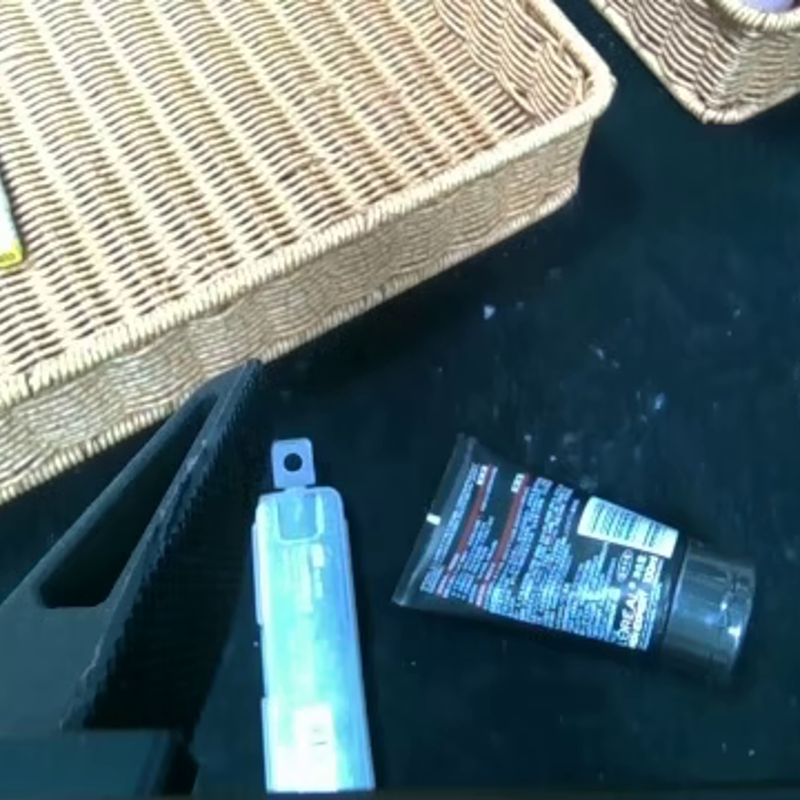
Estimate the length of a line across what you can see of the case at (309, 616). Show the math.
True size ≈ 3.7 cm
Edge pixels: (256, 621), (355, 613)
Size in the image = √((355 - 256)² + (621 - 613)²) = 99 px
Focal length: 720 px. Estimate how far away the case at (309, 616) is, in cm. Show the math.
Depth = focal length × true size / size in the image = 720 × 3.7 / 99 = 26.9 cm
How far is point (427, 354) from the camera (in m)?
0.333
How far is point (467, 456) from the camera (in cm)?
31.0
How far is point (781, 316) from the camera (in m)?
0.359
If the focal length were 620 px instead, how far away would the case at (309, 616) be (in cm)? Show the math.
Depth = focal length × true size / size in the image = 620 × 3.7 / 99 = 23.2 cm
